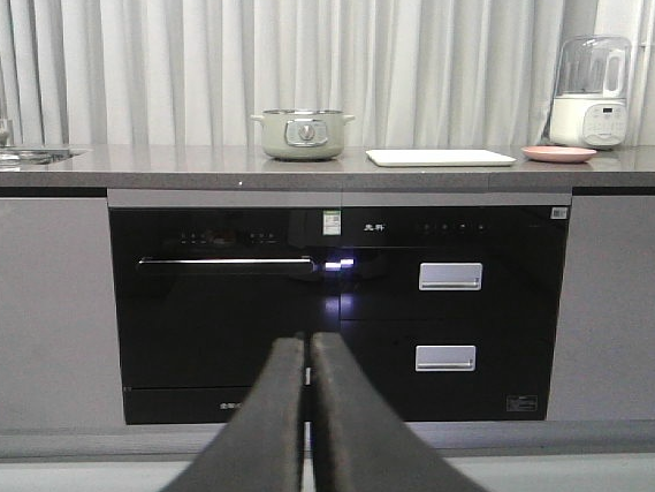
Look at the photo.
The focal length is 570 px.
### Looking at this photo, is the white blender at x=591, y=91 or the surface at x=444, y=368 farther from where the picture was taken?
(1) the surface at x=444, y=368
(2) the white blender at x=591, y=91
2

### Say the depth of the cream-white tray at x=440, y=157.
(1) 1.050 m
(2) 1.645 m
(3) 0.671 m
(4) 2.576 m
2

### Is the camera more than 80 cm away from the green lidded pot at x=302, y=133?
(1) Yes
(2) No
1

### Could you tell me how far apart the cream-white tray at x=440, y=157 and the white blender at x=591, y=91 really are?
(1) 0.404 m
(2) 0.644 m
2

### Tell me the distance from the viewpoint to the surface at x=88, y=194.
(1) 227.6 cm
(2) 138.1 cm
2

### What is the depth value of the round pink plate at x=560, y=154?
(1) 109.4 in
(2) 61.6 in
2

